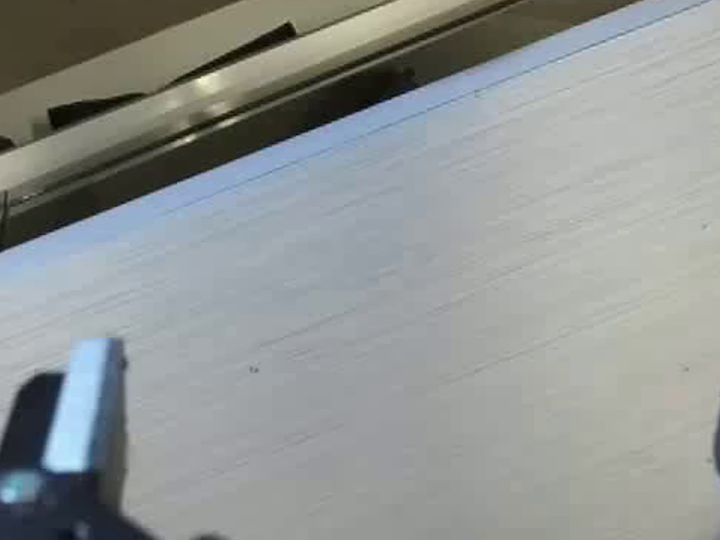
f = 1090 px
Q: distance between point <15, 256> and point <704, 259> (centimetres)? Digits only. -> 28.7
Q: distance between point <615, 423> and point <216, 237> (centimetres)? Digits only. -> 19.5
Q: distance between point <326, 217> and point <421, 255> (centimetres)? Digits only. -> 4.3
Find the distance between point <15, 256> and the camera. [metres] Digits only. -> 0.424
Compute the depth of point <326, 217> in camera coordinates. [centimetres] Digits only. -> 43.6
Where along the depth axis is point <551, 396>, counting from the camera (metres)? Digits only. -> 0.482
